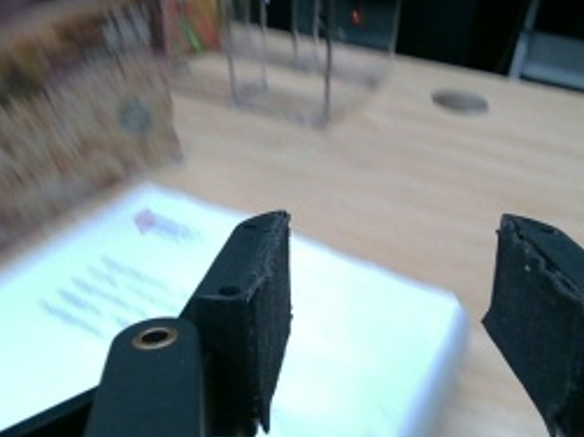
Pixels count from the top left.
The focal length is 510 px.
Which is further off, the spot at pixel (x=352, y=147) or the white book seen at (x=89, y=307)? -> spot at pixel (x=352, y=147)
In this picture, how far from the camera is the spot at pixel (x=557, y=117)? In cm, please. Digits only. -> 40.5
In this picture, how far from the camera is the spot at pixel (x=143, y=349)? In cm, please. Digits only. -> 6.8
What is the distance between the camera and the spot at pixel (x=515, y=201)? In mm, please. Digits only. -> 299
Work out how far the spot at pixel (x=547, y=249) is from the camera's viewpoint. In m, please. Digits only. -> 0.082
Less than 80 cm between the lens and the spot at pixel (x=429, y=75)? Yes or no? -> Yes.
